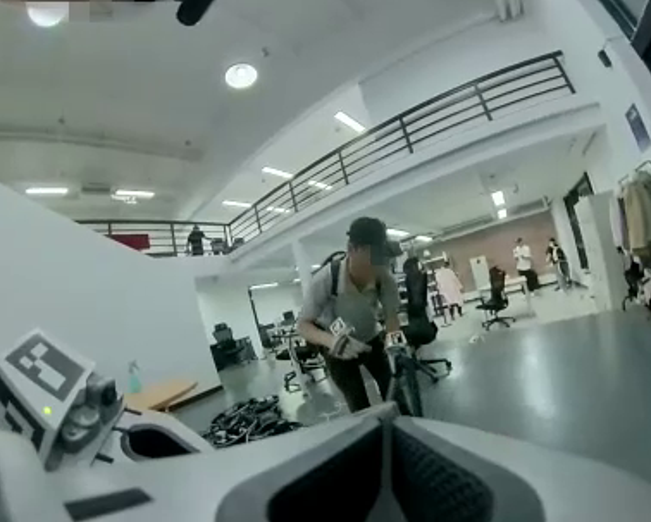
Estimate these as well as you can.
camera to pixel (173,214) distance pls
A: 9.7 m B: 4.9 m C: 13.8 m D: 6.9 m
A

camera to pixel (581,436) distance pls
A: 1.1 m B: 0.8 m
B

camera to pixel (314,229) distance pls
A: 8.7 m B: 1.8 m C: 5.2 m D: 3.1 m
C

